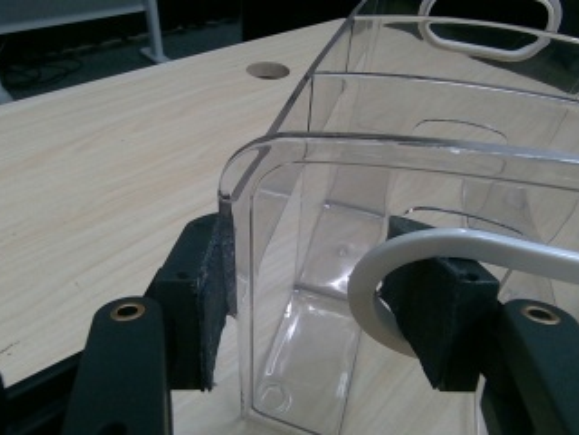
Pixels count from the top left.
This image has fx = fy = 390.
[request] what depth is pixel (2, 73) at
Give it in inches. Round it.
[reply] 72 inches
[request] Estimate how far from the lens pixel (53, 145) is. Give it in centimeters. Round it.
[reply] 31 centimeters
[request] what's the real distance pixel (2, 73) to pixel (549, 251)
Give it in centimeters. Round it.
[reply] 237 centimeters
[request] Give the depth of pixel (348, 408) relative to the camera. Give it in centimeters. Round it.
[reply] 18 centimeters
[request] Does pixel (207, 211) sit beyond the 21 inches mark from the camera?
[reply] nope
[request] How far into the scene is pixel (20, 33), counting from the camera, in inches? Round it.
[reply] 75 inches
